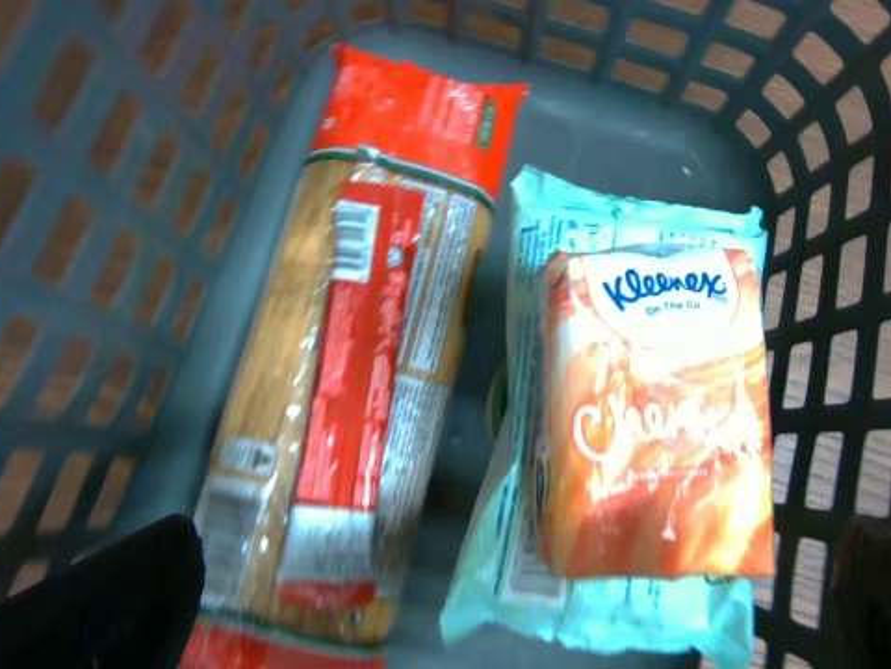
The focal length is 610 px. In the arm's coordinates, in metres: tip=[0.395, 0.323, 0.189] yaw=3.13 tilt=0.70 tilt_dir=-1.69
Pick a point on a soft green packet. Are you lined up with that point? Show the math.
Soft green packet: at (604, 614)
Where the gripper would land if lowered vertically: (483, 523)
Offset right in the image: about 0.032 m
Offset up in the image: about -0.023 m
Image right, in the arm's axes = (cos(yaw), sin(yaw)) = (cos(3.13), sin(3.13)) = (-1.000, 0.012)
Image up, in the arm's axes = (-sin(yaw), cos(yaw)) = (-0.012, -1.000)
Move = offset right * image right + offset up * image up = 0.032 * (-1.000, 0.012) + (-0.023) * (-0.012, -1.000) = (-0.032, 0.023) m
Goal = tip + move = (0.395, 0.323) + (-0.032, 0.023) = (0.363, 0.346) m
Distance to move = sqrt((-0.032)^2 + 0.023^2) = 0.039 m
Lined up (within 0.02 m)? 0.039 >= 0.02, so no
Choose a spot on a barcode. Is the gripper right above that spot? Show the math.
Barcode: at (355, 216)
Where the gripper would land if lowered vertically: (483, 523)
Offset right in the image: about -0.049 m
Offset up in the image: about 0.110 m
Image right, in the arm's axes = (cos(yaw), sin(yaw)) = (cos(3.13), sin(3.13)) = (-1.000, 0.012)
Image up, in the arm's axes = (-sin(yaw), cos(yaw)) = (-0.012, -1.000)
Move = offset right * image right + offset up * image up = -0.049 * (-1.000, 0.012) + 0.110 * (-0.012, -1.000) = (0.048, -0.111) m
Goal = tip + move = (0.395, 0.323) + (0.048, -0.111) = (0.443, 0.212) m
Distance to move = sqrt(0.048^2 + (-0.111)^2) = 0.121 m
Lined up (within 0.02 m)? 0.121 >= 0.02, so no
